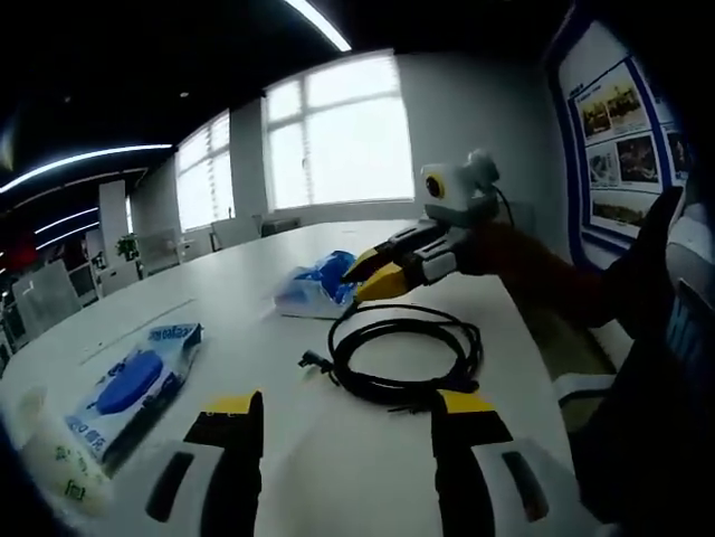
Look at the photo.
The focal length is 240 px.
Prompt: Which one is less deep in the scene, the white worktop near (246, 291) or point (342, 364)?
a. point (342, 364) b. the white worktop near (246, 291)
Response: a. point (342, 364)

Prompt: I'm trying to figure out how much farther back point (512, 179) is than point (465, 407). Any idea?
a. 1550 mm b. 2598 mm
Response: a. 1550 mm

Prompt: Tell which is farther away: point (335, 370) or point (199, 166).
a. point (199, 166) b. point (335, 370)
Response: a. point (199, 166)

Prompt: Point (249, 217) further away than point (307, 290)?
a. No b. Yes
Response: b. Yes

